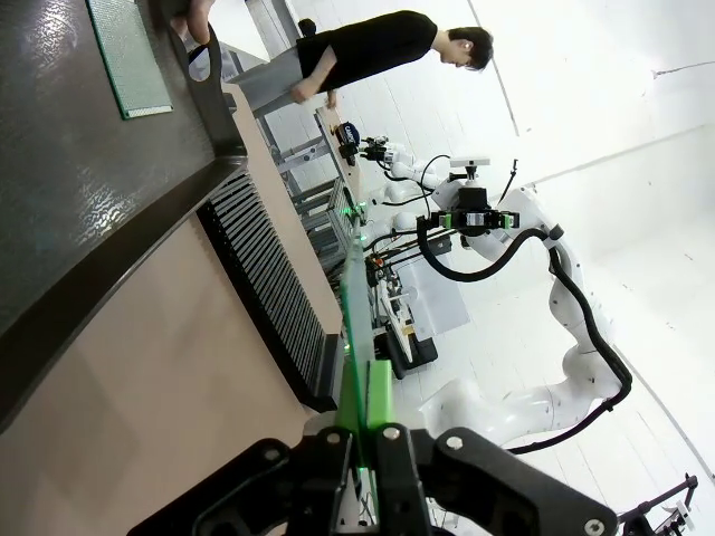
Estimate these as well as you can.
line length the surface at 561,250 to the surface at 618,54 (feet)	14.0
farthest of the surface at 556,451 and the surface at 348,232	surface at 556,451
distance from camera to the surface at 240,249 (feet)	1.6
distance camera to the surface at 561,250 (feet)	2.7
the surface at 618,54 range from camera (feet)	10.9
